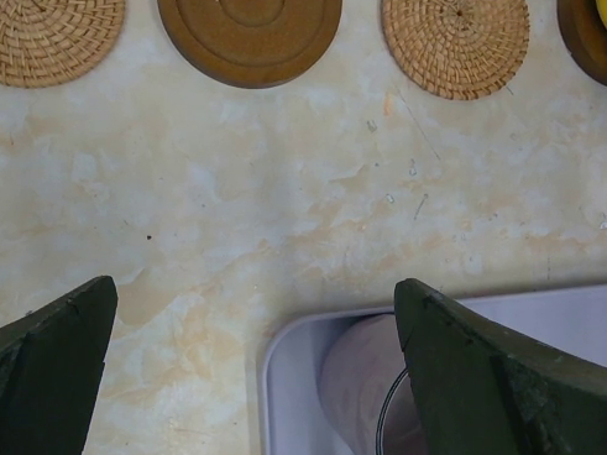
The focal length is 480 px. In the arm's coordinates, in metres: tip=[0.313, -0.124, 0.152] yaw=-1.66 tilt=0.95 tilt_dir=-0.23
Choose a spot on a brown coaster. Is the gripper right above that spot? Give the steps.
Brown coaster: pixel (250, 0)
Where the gripper would land: (214, 278)
Gap right in the image ≈ 0.019 m
Gap up in the image ≈ 0.161 m
Image right, in the arm's axes = (cos(yaw), sin(yaw)) = (cos(-1.66), sin(-1.66)) = (-0.089, -0.996)
Image up, in the arm's axes = (-sin(yaw), cos(yaw)) = (0.996, -0.089)
Move = gap right * image right + gap up * image up = 0.019 * (-0.089, -0.996) + 0.161 * (0.996, -0.089) = (0.159, -0.033) m
Goal = tip + move = (0.313, -0.124) + (0.159, -0.033) = (0.472, -0.157) m
Length of the move = sqrt(0.159^2 + (-0.033)^2) = 0.162 m
Lined up (within 0.02 m)? 0.162 >= 0.02, so no
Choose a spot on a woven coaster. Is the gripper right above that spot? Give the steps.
Woven coaster: pixel (453, 12)
Where the gripper would land: (214, 278)
Gap right in the image ≈ 0.153 m
Gap up in the image ≈ 0.169 m
Image right, in the arm's axes = (cos(yaw), sin(yaw)) = (cos(-1.66), sin(-1.66)) = (-0.089, -0.996)
Image up, in the arm's axes = (-sin(yaw), cos(yaw)) = (0.996, -0.089)
Move = gap right * image right + gap up * image up = 0.153 * (-0.089, -0.996) + 0.169 * (0.996, -0.089) = (0.155, -0.167) m
Goal = tip + move = (0.313, -0.124) + (0.155, -0.167) = (0.468, -0.291) m
Length of the move = sqrt(0.155^2 + (-0.167)^2) = 0.228 m
Lined up (within 0.02 m)? 0.228 >= 0.02, so no
